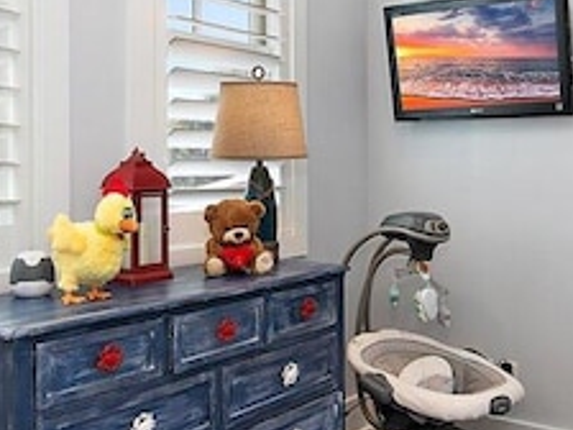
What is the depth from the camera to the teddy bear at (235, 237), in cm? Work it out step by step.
Opposite edges: (239, 198), (239, 274)
Real size across the view ≈ 24.6 cm
Size in pixels = 274 - 198 = 76 px
Focal length ≈ 780 px
Depth = focal length * real size / size in pixels = 780 * 24.6 / 76 = 252.5 cm
